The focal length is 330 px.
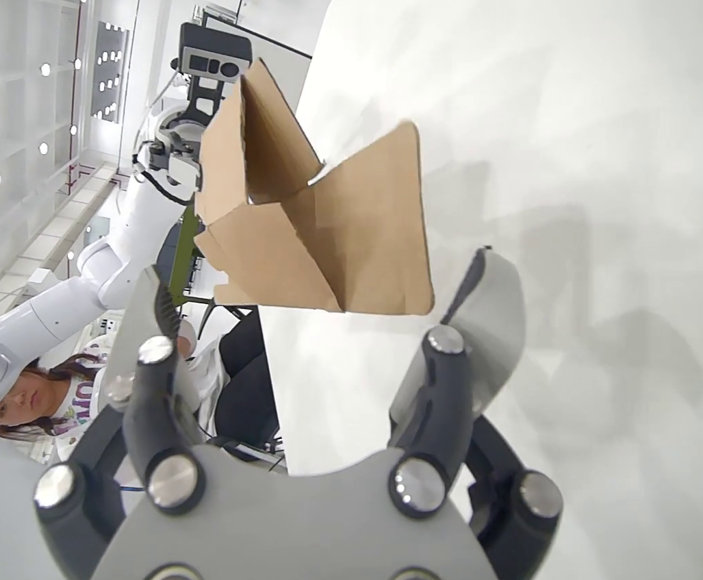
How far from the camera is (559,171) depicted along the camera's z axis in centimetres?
17.8

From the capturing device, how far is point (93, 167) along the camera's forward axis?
17.934 ft

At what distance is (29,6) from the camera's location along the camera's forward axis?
3490 millimetres

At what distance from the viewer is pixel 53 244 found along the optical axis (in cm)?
475.2

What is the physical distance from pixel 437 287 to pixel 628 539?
16.4 centimetres

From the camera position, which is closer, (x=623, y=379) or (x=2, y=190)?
(x=623, y=379)

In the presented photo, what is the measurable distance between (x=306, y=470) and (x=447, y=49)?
0.482 m

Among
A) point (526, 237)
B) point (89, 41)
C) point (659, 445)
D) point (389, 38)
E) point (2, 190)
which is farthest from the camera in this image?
point (89, 41)

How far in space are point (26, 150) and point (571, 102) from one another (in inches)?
279.55

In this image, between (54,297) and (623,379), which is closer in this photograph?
(623,379)

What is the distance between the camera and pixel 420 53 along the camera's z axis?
290 millimetres

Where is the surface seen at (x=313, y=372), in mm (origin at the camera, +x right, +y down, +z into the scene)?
(-51, 104, 439)

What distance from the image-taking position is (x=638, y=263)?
5.77 inches

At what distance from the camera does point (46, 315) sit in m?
0.479

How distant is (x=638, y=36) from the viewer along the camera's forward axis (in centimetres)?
14.2

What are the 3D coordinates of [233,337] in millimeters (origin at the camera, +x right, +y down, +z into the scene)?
(-377, 148, 1032)

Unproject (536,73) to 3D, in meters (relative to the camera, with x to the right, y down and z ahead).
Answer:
(0.113, -0.131, 0.190)

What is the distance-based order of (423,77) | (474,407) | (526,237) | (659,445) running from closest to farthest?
(474,407)
(659,445)
(526,237)
(423,77)

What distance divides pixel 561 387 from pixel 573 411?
0.012m

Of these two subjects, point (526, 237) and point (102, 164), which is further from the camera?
point (102, 164)

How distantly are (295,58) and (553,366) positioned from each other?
1590 mm

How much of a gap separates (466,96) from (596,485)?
24.8cm

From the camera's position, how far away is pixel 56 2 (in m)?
3.918
